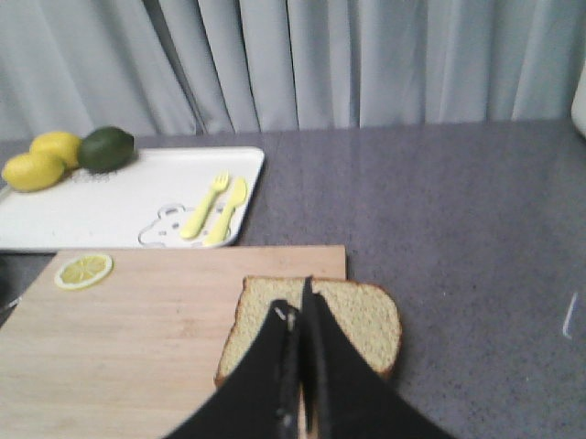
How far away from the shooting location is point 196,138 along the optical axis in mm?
814

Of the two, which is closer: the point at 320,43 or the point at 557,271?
the point at 557,271

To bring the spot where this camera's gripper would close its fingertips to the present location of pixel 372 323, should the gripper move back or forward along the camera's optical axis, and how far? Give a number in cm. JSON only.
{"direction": "forward", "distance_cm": 25.5}

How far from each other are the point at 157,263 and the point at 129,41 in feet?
1.46

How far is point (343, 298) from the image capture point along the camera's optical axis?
0.40m

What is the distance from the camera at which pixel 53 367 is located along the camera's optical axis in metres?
0.39

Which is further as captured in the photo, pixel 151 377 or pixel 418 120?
pixel 418 120

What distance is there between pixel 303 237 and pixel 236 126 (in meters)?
0.36

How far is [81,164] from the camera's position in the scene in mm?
694

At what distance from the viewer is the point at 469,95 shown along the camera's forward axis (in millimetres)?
740

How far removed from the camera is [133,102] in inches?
31.91

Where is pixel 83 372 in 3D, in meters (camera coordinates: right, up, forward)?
(-0.171, -0.136, 0.377)

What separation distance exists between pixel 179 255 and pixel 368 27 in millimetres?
451

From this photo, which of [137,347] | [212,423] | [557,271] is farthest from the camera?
[557,271]

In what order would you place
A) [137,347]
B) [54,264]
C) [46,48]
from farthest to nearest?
[46,48], [54,264], [137,347]

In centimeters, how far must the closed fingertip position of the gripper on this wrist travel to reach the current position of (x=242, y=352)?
25.8

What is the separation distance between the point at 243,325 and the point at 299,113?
1.641ft

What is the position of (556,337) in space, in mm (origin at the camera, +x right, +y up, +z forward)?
(226, -110, 386)

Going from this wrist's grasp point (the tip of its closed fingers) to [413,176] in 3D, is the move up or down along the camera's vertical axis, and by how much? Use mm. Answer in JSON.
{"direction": "up", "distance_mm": 77}

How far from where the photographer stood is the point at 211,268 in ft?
1.56

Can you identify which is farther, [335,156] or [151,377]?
[335,156]

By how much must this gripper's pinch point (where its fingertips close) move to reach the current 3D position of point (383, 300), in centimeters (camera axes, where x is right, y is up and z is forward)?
(7.8, -4.8, 27.6)

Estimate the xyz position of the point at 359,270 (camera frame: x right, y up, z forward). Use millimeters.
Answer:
(73, -65, 477)

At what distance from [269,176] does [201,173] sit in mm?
106

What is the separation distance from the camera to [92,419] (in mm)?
341

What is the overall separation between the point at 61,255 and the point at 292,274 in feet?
0.88

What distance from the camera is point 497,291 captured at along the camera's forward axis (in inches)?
17.16
